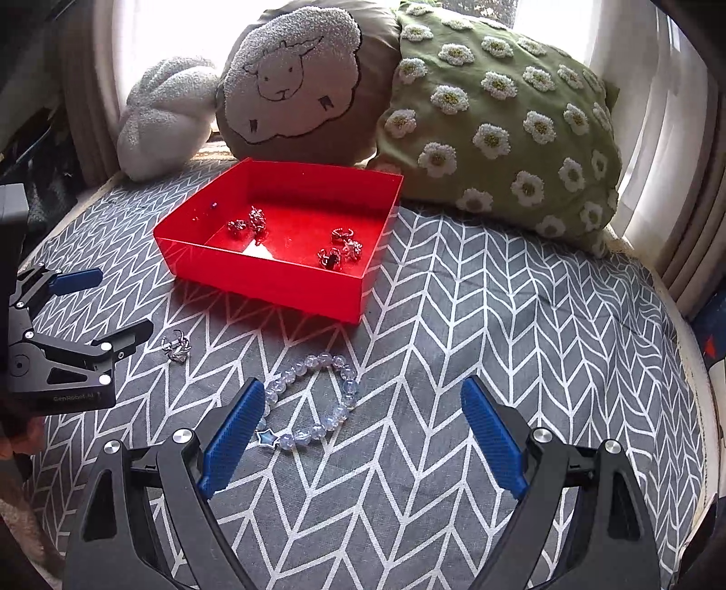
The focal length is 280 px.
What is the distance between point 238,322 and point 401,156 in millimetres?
270

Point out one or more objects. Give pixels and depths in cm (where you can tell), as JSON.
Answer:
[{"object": "pale blue bead bracelet", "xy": [313, 400]}, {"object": "red tray", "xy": [272, 282], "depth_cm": 19.9}, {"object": "silver ring", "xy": [176, 347]}, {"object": "green flowered pillow", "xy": [499, 118], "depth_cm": 25.7}]

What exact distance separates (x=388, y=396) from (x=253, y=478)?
0.102 meters

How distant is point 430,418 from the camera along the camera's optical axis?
16.7cm

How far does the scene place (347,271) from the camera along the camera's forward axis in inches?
9.98

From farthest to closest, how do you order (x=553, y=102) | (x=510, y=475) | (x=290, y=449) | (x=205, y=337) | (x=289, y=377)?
(x=553, y=102) → (x=205, y=337) → (x=289, y=377) → (x=290, y=449) → (x=510, y=475)

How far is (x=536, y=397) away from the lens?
17.4 centimetres

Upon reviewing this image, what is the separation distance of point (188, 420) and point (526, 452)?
192mm

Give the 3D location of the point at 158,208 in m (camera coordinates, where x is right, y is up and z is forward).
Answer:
(-0.327, 0.150, 0.345)

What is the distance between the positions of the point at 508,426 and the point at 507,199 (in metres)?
0.307

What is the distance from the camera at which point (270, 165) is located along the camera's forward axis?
0.313 metres

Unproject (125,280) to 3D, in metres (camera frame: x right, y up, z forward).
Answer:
(-0.272, 0.025, 0.236)

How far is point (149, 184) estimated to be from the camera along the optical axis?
0.420 metres

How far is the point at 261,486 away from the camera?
0.429 ft

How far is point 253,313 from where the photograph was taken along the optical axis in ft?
0.713

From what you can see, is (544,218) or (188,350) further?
(544,218)

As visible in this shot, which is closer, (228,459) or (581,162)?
(228,459)

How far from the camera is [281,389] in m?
0.171
